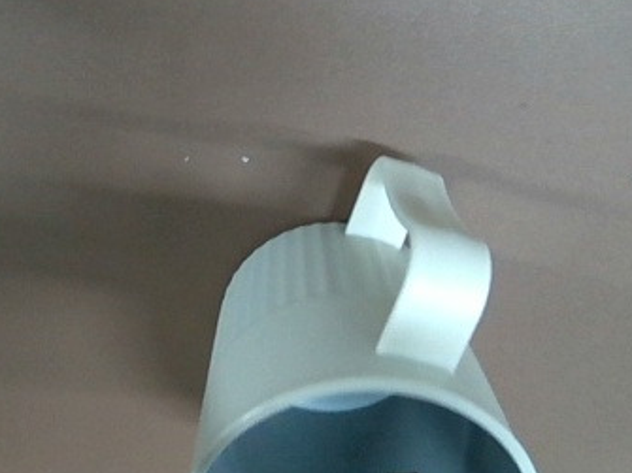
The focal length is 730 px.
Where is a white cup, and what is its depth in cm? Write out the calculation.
Location: (349, 383)
Opposite edges: (197, 449), (488, 383)
Size in pixels = sqrt((488 - 197)**2 + (449 - 383)**2) = 298 px
Real size ~ 6.9 cm
Depth = focal length * real size / size in pixels = 730 * 6.9 / 298 = 16.9 cm
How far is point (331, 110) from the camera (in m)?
0.224
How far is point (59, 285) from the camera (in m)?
0.254
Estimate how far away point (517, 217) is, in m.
0.233
